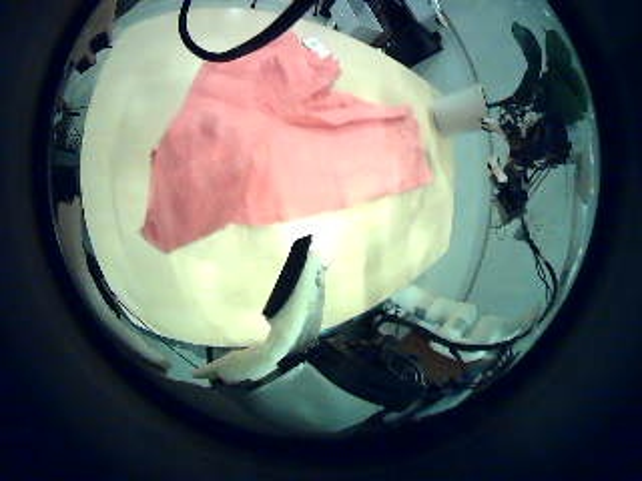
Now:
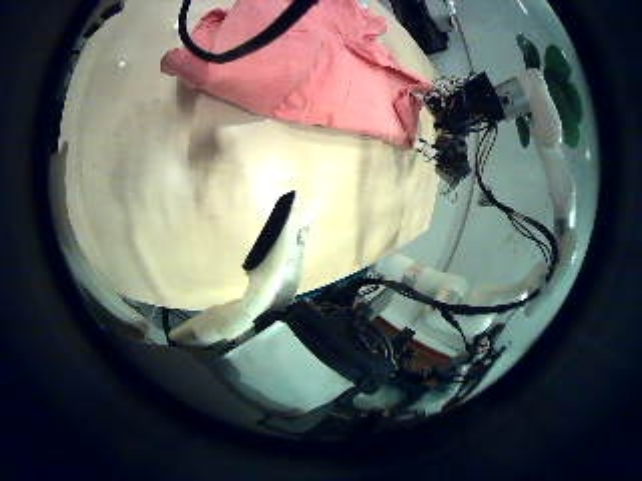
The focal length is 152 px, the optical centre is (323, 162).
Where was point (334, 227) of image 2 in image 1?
[337, 286]
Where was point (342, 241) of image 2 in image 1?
[347, 293]
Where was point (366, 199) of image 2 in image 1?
[366, 257]
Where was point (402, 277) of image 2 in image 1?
[415, 310]
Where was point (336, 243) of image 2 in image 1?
[342, 296]
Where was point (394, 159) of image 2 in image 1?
[393, 212]
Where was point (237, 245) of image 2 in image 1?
[260, 308]
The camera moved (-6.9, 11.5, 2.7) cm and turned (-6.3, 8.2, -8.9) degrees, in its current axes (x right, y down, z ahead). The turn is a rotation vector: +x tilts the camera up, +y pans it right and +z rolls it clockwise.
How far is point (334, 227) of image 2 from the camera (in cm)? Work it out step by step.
In image 1: (337, 286)
Lens distortion: too large to triangulate
Depth by eye ≈ 26.9 cm
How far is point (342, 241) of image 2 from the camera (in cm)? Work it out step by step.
In image 1: (347, 293)
Lens distortion: too large to triangulate
Depth by eye ≈ 28.7 cm
